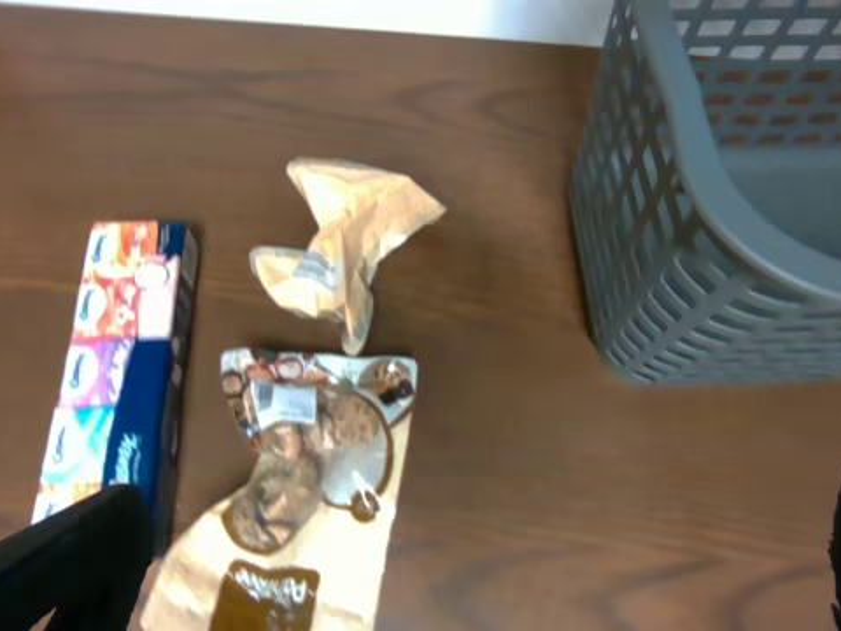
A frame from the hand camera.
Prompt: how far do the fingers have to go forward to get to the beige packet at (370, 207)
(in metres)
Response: Estimated 0.417 metres.

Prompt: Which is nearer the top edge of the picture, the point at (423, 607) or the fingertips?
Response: The fingertips are nearer the top of the picture than the point at (423, 607).

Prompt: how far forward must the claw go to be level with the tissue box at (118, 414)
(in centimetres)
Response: Around 26.1 centimetres forward.

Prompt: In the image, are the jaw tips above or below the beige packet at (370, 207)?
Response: The jaw tips appear below the beige packet at (370, 207) in the image.

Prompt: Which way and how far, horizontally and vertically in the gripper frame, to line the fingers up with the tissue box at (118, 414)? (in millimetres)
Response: The sideways and vertical offset from the gripper's axis to the tissue box at (118, 414) is 214 millimetres to the left and 169 millimetres down.

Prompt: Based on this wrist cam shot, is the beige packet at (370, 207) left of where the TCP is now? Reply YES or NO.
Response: YES

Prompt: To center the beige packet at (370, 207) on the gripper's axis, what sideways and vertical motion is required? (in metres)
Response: Move 0.042 metres to the left and 0.062 metres down.

